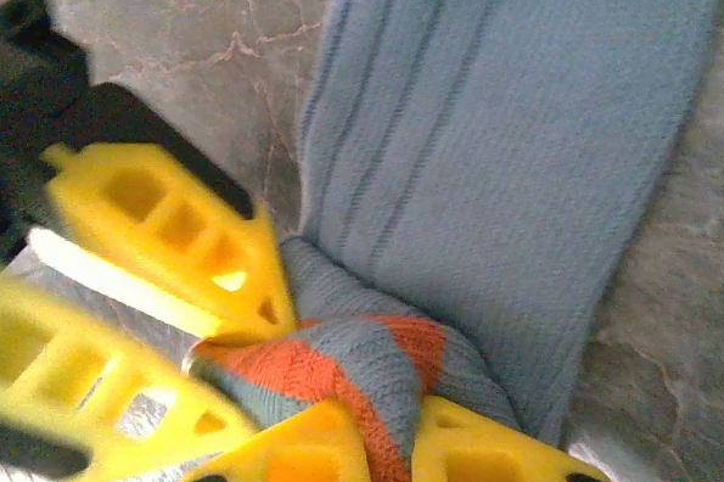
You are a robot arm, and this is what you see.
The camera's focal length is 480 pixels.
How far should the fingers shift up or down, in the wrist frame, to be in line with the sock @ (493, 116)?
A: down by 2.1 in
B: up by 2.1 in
B
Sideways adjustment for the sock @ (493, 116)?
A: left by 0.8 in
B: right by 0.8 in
B
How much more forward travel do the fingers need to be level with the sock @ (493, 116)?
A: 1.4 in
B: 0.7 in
A
